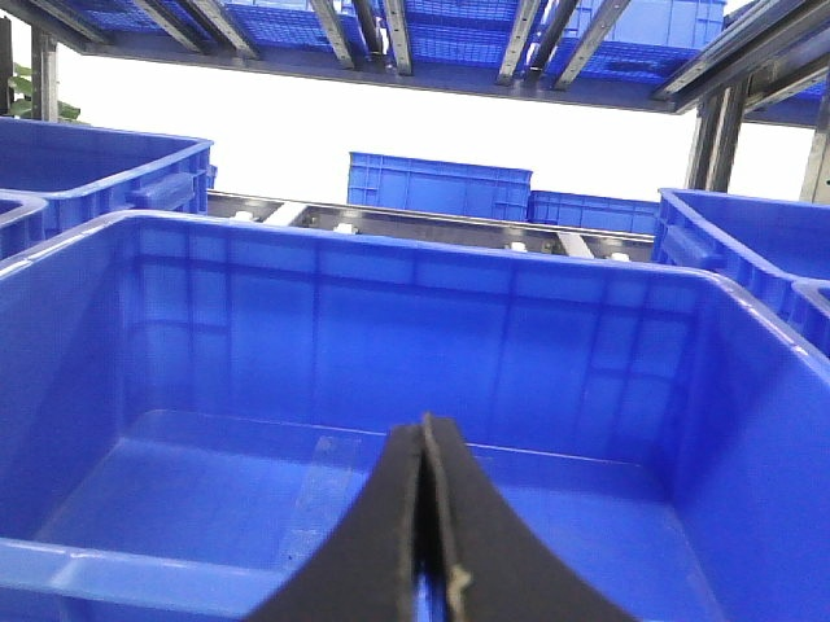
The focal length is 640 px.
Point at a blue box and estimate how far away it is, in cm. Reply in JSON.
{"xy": [381, 180], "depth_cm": 150.5}
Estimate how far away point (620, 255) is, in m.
1.109
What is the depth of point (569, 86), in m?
2.046
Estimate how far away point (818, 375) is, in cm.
31.4
